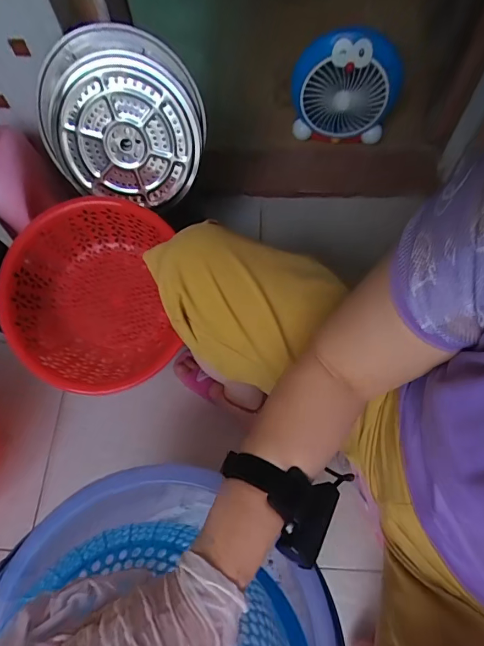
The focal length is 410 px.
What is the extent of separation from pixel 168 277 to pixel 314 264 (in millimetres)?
172

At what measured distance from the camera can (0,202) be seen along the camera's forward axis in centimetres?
70.2

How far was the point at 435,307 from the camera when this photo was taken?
0.818 ft

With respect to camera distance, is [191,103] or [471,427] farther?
[191,103]

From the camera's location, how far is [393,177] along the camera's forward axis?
106.3 centimetres

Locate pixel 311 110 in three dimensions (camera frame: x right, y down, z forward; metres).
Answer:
(0.165, -0.506, 0.975)

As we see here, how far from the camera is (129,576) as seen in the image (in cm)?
36.1

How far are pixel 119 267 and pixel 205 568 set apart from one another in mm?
560

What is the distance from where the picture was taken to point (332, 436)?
1.144 ft

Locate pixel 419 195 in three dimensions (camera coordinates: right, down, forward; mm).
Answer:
(411, -295, 943)

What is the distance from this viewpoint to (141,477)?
45.8 centimetres

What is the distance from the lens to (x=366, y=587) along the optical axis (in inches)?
26.19

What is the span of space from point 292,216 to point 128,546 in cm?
80.1

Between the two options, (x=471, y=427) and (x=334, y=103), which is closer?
(x=471, y=427)

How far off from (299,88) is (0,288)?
2.511 feet

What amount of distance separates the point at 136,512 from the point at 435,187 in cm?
94.7

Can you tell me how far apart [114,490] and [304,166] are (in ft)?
3.01

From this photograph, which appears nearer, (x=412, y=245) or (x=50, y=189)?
(x=412, y=245)

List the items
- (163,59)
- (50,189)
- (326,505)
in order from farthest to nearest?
1. (50,189)
2. (163,59)
3. (326,505)

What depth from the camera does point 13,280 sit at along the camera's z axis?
0.67m

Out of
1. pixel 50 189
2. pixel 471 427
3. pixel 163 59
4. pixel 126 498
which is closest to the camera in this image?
pixel 471 427

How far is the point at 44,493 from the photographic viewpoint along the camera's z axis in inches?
30.88

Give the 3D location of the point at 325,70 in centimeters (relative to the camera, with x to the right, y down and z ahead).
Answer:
(18.2, -55.0, 89.1)
